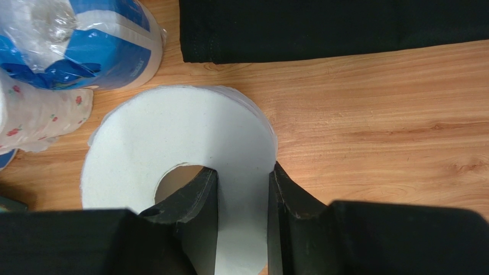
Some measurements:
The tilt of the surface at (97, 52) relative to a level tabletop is 36°.
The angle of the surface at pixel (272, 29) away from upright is 82°.
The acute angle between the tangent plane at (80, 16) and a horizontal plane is 20°.
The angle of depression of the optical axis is 79°.
